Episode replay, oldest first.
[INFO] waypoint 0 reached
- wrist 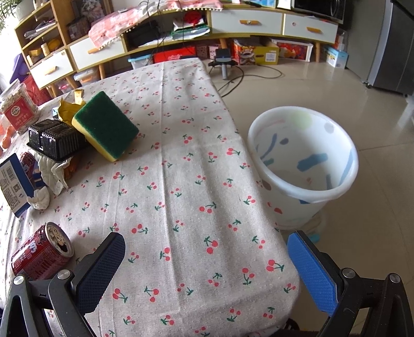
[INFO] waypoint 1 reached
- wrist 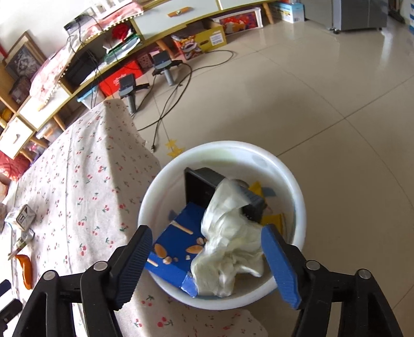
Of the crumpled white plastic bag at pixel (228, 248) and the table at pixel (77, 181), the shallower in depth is the crumpled white plastic bag.
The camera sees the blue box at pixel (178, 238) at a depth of 19 centimeters.
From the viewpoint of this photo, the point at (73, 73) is 77 centimeters away.
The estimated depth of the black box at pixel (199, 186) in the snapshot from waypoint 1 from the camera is 23 centimeters.
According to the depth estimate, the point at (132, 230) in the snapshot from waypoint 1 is 20 centimeters from the camera.
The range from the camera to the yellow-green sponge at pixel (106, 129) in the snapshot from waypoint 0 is 21 centimeters.
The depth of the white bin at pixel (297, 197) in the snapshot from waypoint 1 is 17 centimeters.
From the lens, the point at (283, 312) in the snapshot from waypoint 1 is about 32 centimeters away.
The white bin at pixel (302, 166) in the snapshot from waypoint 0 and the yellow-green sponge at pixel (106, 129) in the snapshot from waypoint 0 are 40 centimeters apart.
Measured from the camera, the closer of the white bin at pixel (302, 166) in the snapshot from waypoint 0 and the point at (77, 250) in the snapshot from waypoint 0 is the point at (77, 250) in the snapshot from waypoint 0.
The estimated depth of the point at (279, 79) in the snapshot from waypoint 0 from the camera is 95 centimeters.
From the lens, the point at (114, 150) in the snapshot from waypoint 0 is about 22 centimeters away.
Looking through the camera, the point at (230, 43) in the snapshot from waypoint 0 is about 101 centimeters away.
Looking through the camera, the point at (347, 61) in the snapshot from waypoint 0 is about 97 centimeters away.
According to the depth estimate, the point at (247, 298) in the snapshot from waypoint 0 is 14 centimeters from the camera.
